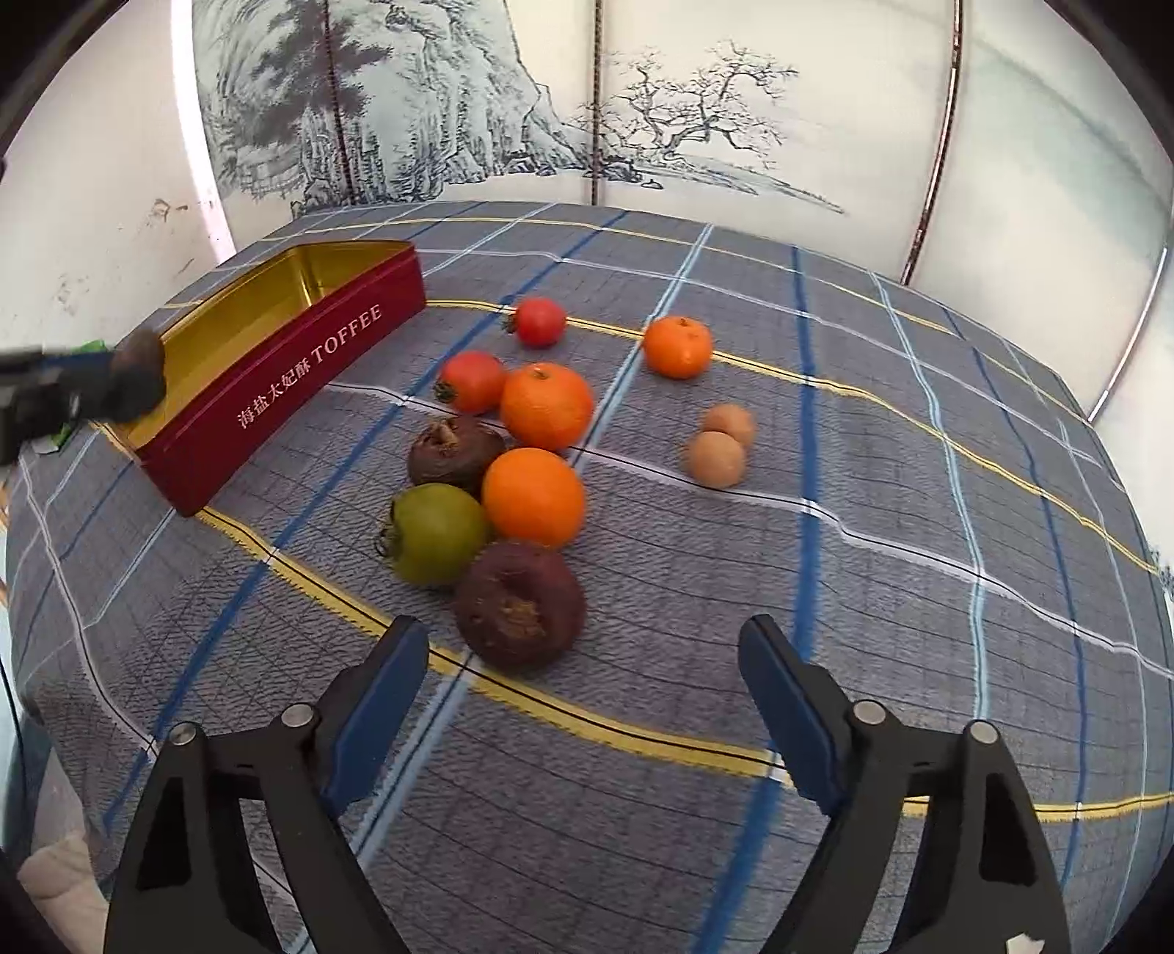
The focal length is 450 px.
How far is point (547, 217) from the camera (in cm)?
45.3
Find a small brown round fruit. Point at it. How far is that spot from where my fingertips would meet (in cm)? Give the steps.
Where the fingertips would meet: at (588, 622), depth ≈ 12.9 cm
Small brown round fruit: at (715, 459), depth ≈ 18.1 cm
Forward = object depth - fingertip depth = 18.1 - 12.9 = 5.2 cm
Right of the fingertips ≈ 5.3 cm
Down from the fingertips ≈ -5.3 cm
Distance = √(forward² + right² + down²) = √(5.2² + 5.3² + (-5.3)²) = 9.1 cm
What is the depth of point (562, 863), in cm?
9.9
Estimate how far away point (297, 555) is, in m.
0.164
